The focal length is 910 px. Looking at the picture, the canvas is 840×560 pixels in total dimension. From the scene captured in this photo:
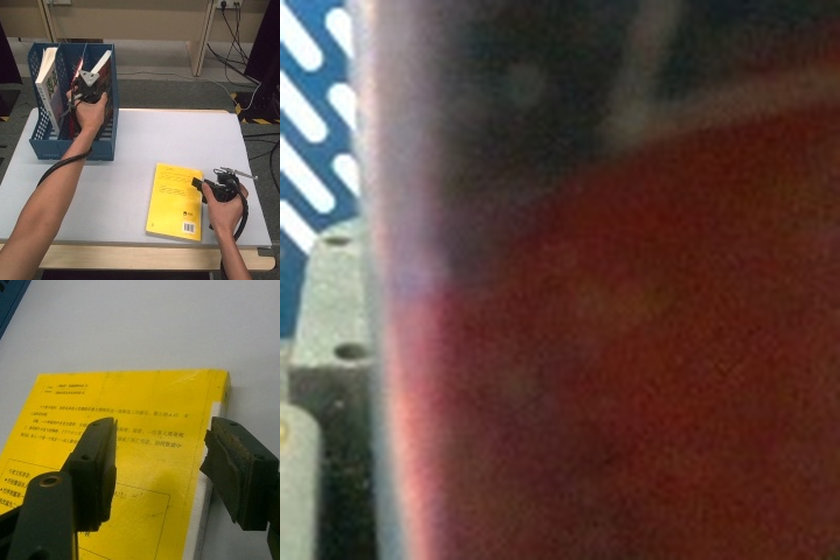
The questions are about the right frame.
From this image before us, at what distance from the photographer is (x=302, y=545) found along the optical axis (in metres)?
0.064

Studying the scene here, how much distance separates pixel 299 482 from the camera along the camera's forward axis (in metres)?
0.071

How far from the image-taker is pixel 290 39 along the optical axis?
0.186 metres

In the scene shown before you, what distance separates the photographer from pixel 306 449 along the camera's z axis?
0.246ft
